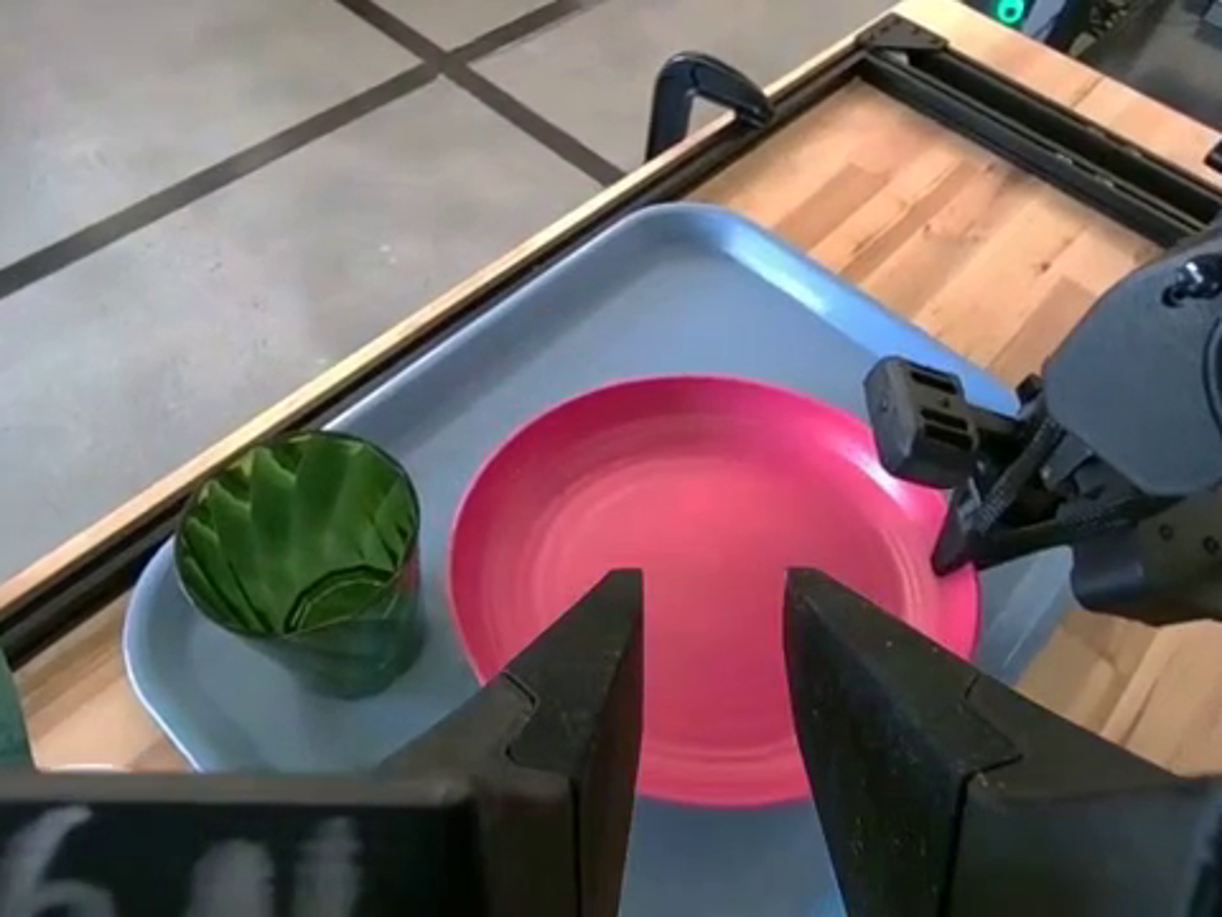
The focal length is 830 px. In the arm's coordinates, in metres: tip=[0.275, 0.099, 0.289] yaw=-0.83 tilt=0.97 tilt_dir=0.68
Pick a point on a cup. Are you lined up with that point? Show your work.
Cup: pixel (299, 531)
Where the gripper would land if lowered straight down: (610, 915)
Gap right in the picture ≈ -0.143 m
Gap up in the picture ≈ 0.138 m
Picture right, in the arm's axes = (cos(yaw), sin(yaw)) = (cos(-0.83), sin(-0.83)) = (0.675, -0.738)
Picture up, in the arm's axes = (-sin(yaw), cos(yaw)) = (0.738, 0.675)
Move = gap right × picture right + gap up × picture up = -0.143 × (0.675, -0.738) + 0.138 × (0.738, 0.675) = (0.005, 0.199) m
New position = tip + move = (0.275, 0.099) + (0.005, 0.199) = (0.280, 0.298) m
Distance to move = √(0.005² + 0.199²) = 0.199 m
Lined up (within 0.02 m)? 0.199 ≥ 0.02, so no
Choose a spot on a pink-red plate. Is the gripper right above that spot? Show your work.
Pink-red plate: pixel (696, 480)
Where the gripper would land if lowered straight down: (610, 915)
Gap right in the picture ≈ 0.041 m
Gap up in the picture ≈ 0.216 m
Picture right, in the arm's axes = (cos(yaw), sin(yaw)) = (cos(-0.83), sin(-0.83)) = (0.675, -0.738)
Picture up, in the arm's axes = (-sin(yaw), cos(yaw)) = (0.738, 0.675)
Move = gap right × picture right + gap up × picture up = 0.041 × (0.675, -0.738) + 0.216 × (0.738, 0.675) = (0.187, 0.116) m
New position = tip + move = (0.275, 0.099) + (0.187, 0.116) = (0.462, 0.215) m
Distance to move = √(0.187² + 0.116²) = 0.220 m
Lined up (within 0.02 m)? 0.220 ≥ 0.02, so no
